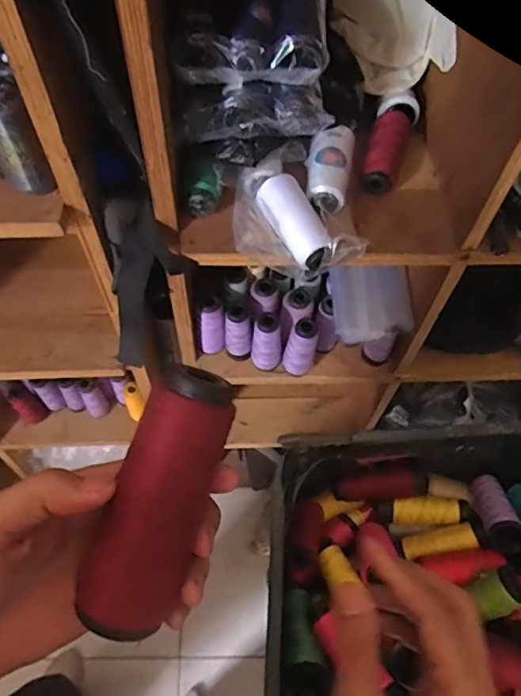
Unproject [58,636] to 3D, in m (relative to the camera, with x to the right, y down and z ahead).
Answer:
(-0.096, 0.138, 0.247)

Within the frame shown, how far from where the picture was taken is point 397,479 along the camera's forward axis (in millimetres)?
687

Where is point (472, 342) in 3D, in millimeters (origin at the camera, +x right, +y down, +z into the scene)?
(342, -8, 835)

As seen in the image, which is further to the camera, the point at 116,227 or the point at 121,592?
the point at 116,227

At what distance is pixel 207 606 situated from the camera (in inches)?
47.97

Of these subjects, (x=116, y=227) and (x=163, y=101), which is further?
(x=116, y=227)

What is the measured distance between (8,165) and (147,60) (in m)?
0.197

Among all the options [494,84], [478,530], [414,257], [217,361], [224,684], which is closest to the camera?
[494,84]

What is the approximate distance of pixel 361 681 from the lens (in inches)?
8.93

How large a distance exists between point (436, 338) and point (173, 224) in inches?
19.57

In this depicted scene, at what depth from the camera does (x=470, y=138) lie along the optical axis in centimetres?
56.1

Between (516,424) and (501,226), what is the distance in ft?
0.771

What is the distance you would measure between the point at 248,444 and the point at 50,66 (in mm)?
834

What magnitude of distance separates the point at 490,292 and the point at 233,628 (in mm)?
919

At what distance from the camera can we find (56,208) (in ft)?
1.772

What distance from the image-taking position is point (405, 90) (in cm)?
64.1

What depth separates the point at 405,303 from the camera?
0.742 metres

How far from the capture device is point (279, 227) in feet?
1.827

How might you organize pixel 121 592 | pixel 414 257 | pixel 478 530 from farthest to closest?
pixel 478 530, pixel 414 257, pixel 121 592

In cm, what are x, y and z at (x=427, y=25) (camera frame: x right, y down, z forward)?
(20.0, -38.4, 61.7)

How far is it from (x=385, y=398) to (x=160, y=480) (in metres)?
0.732

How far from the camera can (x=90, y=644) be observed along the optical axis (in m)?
1.175

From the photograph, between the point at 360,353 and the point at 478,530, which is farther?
the point at 360,353
